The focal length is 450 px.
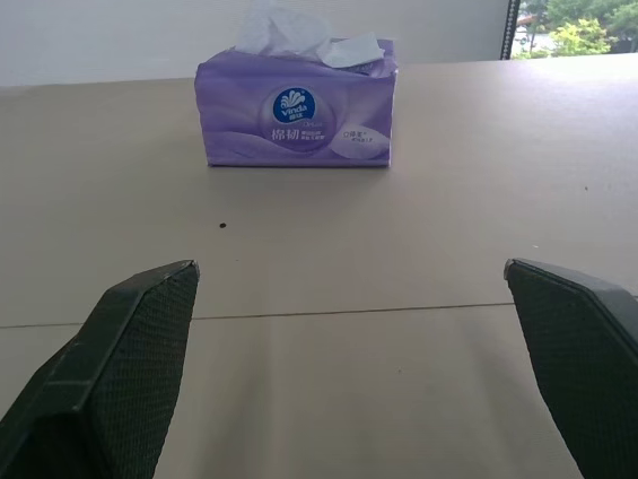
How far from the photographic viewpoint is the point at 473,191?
0.847 feet

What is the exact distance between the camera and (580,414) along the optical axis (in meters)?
0.074

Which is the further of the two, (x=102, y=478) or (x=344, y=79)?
(x=344, y=79)

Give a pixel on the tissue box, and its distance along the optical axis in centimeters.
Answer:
[295,111], 26.3 centimeters

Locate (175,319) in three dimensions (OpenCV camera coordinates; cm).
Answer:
(-2.8, 1.6, 8.8)

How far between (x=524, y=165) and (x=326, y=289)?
172 mm

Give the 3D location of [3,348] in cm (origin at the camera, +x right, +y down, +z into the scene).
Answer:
(-11.6, 4.0, 16.0)

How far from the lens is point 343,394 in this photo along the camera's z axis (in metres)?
0.140

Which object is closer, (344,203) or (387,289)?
(387,289)

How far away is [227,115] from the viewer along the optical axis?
263 mm

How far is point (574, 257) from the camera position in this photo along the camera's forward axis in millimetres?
193

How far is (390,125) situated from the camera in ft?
0.881

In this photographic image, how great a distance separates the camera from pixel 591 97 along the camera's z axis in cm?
39.3

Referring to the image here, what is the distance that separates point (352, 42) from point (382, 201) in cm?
9.9

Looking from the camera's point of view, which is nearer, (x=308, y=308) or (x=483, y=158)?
(x=308, y=308)

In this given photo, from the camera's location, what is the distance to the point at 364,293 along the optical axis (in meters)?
0.182

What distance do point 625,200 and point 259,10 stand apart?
0.766 feet

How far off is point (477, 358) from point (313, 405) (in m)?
0.056
